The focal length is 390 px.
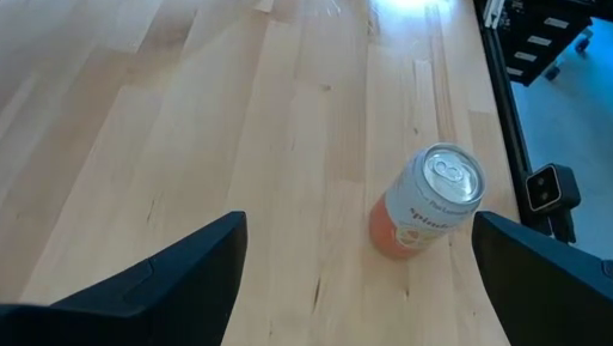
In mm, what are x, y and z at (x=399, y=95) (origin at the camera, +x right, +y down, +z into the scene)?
(122, -102, 498)

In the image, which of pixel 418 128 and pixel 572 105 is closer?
pixel 418 128

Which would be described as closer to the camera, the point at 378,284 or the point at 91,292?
the point at 91,292

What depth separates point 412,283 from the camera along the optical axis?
1.241 feet

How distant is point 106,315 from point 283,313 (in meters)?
0.309

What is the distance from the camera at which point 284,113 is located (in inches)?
17.77

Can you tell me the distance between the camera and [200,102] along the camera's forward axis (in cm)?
43.8

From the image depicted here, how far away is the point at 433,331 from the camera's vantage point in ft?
1.177

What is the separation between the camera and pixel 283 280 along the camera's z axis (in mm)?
359

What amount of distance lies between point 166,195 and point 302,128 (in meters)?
0.164

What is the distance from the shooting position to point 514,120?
508 mm

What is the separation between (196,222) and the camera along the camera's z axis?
14.62 inches

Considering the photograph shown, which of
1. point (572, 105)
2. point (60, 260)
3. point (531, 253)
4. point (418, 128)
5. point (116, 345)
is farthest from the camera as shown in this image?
point (572, 105)

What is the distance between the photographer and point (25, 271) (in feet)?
1.072

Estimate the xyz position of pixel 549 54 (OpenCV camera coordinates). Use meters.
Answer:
(0.490, -0.239, 0.748)

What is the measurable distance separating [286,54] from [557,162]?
1620 mm

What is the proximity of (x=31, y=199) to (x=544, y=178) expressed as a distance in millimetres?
517

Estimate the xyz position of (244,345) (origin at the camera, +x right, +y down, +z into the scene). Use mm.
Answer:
(-51, 143, 327)

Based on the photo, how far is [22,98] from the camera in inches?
15.84

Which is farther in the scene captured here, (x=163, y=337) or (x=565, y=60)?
(x=565, y=60)

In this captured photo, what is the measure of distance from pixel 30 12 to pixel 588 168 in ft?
6.559

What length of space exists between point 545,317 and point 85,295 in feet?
0.274

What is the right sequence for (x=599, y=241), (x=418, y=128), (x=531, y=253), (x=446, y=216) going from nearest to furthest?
(x=531, y=253), (x=446, y=216), (x=418, y=128), (x=599, y=241)
